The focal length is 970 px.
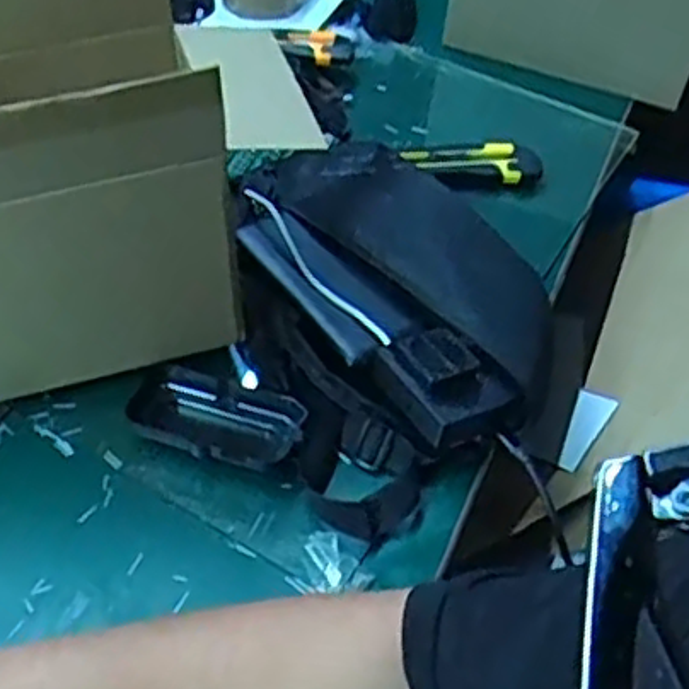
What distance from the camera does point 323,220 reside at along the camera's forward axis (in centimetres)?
69.5

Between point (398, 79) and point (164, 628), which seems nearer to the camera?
point (164, 628)

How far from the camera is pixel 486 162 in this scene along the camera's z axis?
2.620 feet

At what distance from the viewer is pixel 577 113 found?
2.846ft

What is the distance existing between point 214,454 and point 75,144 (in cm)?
20.6

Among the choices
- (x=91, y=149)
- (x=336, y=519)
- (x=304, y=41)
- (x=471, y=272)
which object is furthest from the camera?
(x=304, y=41)

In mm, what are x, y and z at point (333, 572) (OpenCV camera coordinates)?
(-7, 133, 564)

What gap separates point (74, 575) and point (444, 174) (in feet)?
1.46

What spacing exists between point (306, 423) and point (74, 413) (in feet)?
0.49

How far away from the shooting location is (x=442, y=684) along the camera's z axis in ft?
1.44

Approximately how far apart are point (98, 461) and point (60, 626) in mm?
106

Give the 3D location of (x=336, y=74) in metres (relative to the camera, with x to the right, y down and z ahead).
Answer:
(-0.007, -0.239, 0.855)

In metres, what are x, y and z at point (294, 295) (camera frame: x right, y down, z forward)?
(-0.035, -0.034, 0.671)

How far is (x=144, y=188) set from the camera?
0.51m

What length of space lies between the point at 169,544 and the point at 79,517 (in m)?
0.06

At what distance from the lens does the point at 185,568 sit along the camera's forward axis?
1.838ft

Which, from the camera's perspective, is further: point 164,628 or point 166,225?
point 166,225

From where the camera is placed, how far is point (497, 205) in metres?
0.82

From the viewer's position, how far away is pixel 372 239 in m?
0.68

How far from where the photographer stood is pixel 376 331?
646 millimetres

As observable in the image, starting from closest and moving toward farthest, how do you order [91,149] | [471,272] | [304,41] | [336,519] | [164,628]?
[164,628]
[91,149]
[336,519]
[471,272]
[304,41]

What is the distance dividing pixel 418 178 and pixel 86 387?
0.929ft
